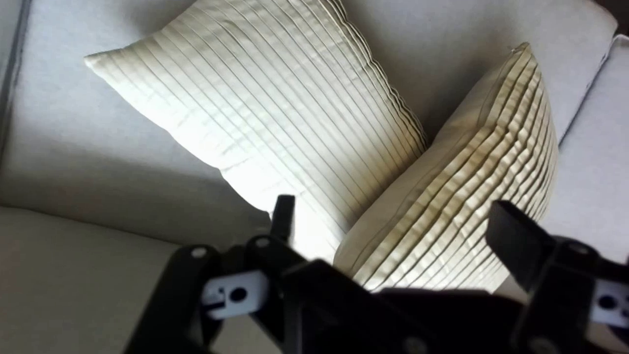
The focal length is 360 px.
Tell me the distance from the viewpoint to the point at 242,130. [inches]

16.6 in

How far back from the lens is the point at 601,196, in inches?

28.0 in

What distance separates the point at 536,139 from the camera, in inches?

17.7 in

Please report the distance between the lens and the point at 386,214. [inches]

16.0 in

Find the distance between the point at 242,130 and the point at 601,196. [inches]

28.2 in

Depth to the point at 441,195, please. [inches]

15.7 in

